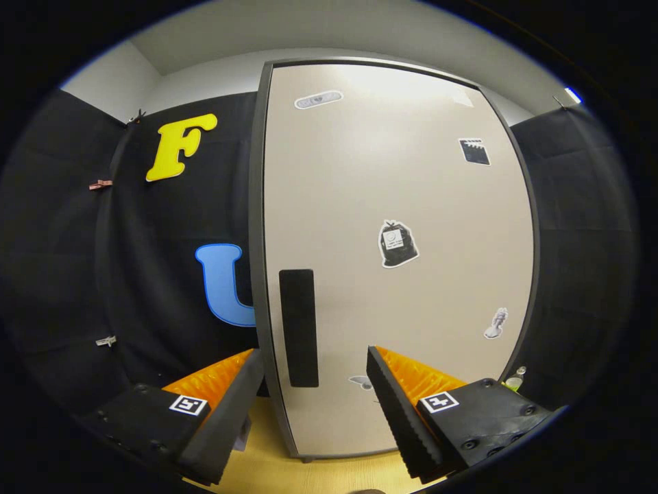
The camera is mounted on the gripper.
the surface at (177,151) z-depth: 64.2 centimeters
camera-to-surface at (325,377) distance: 22.0 centimeters
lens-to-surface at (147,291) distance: 57.9 centimeters
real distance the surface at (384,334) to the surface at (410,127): 27.4 centimeters
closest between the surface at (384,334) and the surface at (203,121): the surface at (384,334)
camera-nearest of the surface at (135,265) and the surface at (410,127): the surface at (410,127)
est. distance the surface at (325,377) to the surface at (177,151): 93.0 centimeters
